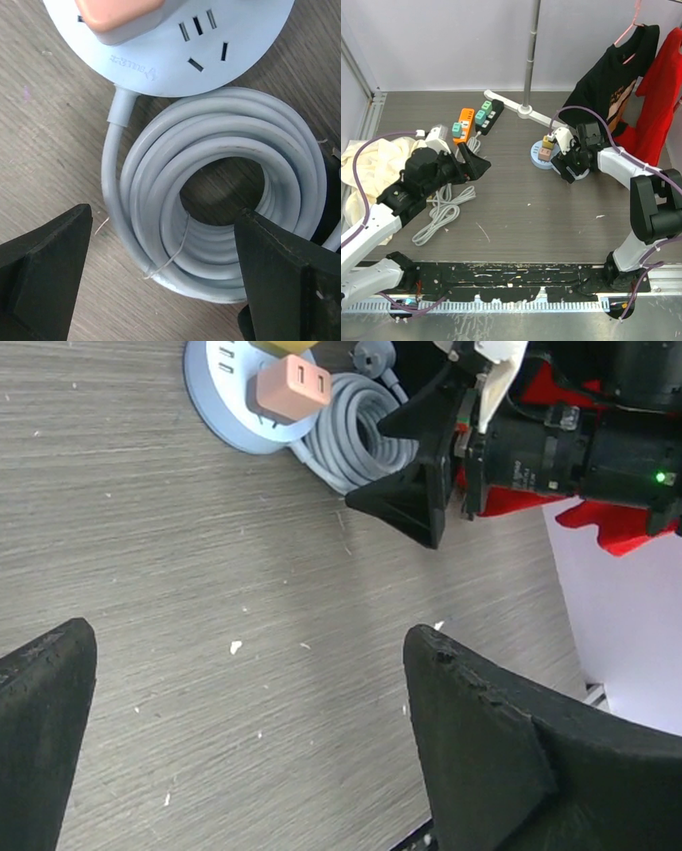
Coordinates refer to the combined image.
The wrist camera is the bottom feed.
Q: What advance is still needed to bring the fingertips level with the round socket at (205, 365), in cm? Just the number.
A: 27
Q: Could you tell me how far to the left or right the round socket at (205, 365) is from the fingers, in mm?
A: 32 left
